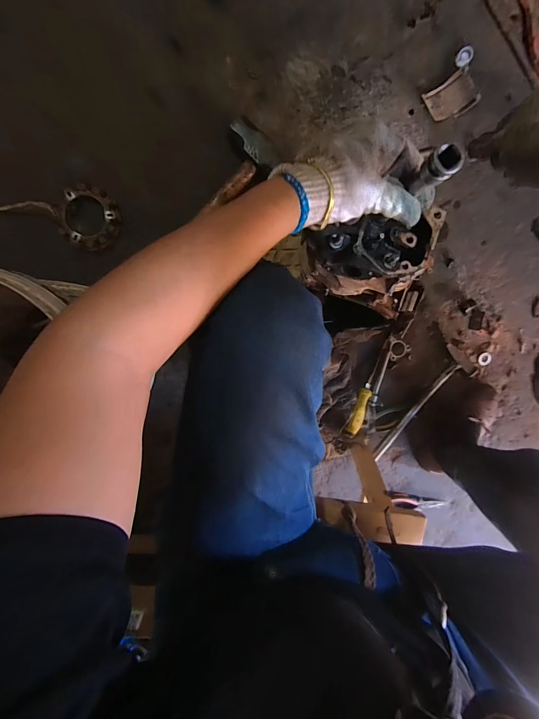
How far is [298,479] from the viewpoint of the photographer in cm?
32.2

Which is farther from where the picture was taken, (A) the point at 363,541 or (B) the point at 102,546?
(A) the point at 363,541

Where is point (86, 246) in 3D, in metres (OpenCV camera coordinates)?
(-0.373, -0.231, 0.645)

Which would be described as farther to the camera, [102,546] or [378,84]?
[378,84]

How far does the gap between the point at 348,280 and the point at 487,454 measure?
0.53 m

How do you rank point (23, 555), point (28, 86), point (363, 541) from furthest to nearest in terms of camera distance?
point (28, 86) > point (363, 541) > point (23, 555)

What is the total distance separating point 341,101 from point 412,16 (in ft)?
0.71

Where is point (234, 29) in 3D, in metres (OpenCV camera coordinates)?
(-0.068, -0.645, 0.617)

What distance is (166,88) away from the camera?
0.64 m

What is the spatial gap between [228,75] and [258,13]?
130 millimetres

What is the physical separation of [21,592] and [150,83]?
84.8cm

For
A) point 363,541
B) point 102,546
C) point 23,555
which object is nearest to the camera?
point 23,555

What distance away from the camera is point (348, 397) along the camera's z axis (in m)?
0.71

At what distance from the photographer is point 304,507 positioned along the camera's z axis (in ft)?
1.17

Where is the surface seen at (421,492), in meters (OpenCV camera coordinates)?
(0.371, 0.326, 0.772)

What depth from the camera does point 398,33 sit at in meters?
0.65

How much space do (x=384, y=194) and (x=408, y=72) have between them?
0.61 meters

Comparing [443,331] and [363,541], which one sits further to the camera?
[443,331]

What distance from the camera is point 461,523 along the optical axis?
782 mm

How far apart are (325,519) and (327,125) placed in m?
0.76

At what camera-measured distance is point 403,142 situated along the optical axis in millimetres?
263

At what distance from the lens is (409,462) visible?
0.77 m

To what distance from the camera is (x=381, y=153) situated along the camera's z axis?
0.26 metres
